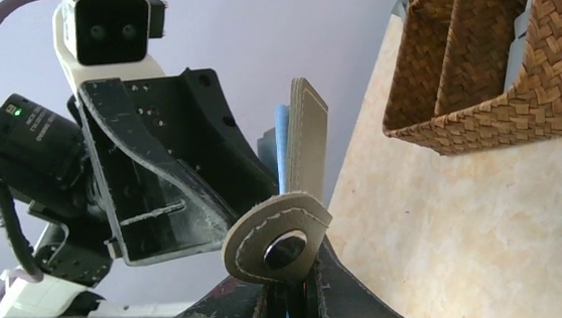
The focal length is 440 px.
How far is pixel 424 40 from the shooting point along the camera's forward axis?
0.474 meters

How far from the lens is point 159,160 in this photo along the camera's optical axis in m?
0.211

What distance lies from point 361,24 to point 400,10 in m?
0.154

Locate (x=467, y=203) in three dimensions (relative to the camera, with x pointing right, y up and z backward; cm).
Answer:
(18.0, -4.3, -40.6)

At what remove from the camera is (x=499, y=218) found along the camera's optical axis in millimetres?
362

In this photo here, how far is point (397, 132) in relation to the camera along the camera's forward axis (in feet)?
1.360

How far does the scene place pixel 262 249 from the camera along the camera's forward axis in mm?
90

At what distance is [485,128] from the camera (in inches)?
13.21

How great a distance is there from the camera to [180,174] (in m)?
0.204

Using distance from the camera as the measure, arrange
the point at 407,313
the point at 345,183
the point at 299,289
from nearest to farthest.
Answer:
1. the point at 299,289
2. the point at 407,313
3. the point at 345,183

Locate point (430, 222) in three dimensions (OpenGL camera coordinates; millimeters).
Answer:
(161, -69, -456)

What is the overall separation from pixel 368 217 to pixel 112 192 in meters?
0.434

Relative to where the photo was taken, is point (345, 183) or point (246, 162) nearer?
point (246, 162)

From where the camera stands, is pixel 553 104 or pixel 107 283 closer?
pixel 553 104

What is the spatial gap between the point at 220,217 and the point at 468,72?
11.18 inches

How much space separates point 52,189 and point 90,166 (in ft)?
0.091

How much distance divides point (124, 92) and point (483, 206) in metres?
0.316

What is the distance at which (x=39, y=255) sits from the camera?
0.350 m

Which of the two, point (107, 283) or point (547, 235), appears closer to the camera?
point (547, 235)

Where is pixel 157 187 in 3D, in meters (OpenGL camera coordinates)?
(-0.063, -0.015, -0.229)

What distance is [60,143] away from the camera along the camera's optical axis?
295 mm

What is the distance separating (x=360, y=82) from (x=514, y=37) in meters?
0.415

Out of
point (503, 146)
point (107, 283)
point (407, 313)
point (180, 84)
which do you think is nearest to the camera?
point (180, 84)
